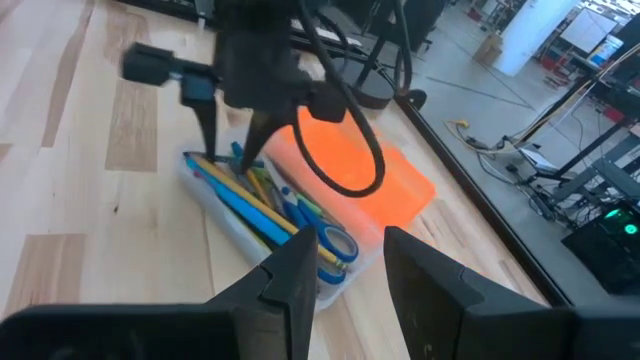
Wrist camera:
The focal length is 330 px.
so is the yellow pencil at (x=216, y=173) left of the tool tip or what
Yep.

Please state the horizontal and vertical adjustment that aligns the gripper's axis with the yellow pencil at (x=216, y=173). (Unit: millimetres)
115 to the left and 50 down

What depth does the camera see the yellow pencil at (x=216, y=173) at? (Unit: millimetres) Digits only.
327

